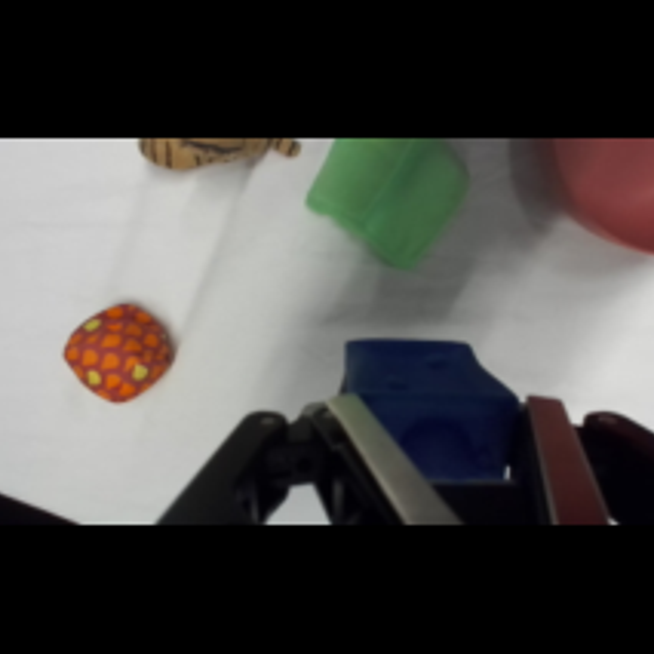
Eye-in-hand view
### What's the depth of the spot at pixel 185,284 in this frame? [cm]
It's 29.7 centimetres away.

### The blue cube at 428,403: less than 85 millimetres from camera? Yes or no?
no

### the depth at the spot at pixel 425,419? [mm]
Estimated at 117 millimetres.

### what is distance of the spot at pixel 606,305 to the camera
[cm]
28.9 centimetres from the camera.

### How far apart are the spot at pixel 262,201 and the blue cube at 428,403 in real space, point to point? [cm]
Just about 21.8 centimetres.

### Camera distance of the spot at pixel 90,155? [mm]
277 millimetres from the camera.

